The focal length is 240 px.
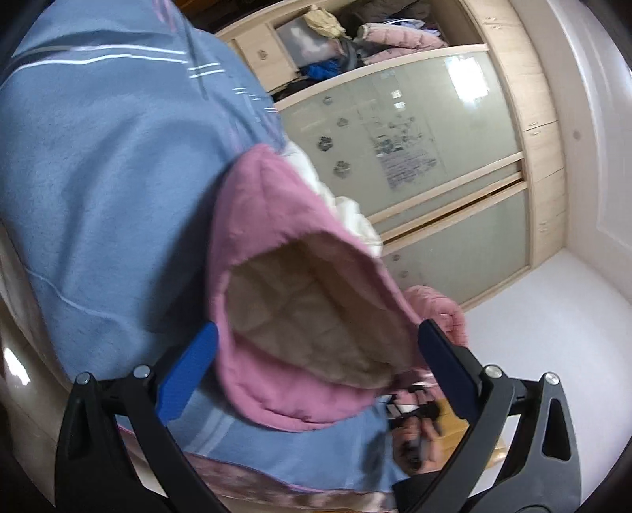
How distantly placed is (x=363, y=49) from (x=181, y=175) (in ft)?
4.809

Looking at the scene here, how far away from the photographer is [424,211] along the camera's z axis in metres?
1.339

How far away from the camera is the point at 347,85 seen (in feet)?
3.287

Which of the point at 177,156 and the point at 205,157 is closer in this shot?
the point at 177,156

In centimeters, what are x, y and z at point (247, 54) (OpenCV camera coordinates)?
(-36.8, -104.6, 93.7)

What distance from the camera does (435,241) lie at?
1395 millimetres

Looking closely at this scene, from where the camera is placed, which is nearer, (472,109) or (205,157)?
(205,157)

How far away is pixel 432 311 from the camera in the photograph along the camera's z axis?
1.075 metres

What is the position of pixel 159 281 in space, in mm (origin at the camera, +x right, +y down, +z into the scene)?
(-91, 18, 120)

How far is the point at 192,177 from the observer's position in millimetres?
168

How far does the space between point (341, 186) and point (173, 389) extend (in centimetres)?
126.2

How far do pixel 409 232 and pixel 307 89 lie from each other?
3.273 feet

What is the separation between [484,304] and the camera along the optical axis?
1.562 metres

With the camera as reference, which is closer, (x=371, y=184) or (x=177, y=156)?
(x=177, y=156)

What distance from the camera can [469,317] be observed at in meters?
1.556

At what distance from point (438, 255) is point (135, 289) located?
1.608 m

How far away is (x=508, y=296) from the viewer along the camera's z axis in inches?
57.89

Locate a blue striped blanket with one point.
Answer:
[98, 189]
